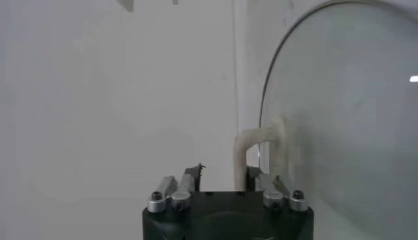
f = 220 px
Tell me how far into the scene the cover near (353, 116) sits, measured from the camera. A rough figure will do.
6 in
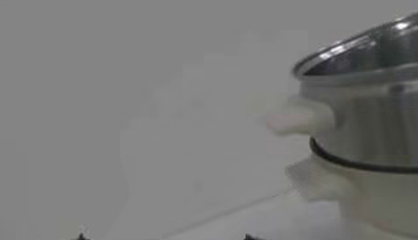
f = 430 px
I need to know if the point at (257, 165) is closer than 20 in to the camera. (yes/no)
no
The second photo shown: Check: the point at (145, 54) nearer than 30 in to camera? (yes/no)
yes
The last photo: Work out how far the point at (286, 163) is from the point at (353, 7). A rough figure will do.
10 in
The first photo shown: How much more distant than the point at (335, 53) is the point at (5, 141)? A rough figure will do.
12 in
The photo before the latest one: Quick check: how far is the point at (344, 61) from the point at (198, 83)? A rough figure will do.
15 in
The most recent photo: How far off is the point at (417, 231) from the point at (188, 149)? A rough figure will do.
15 in
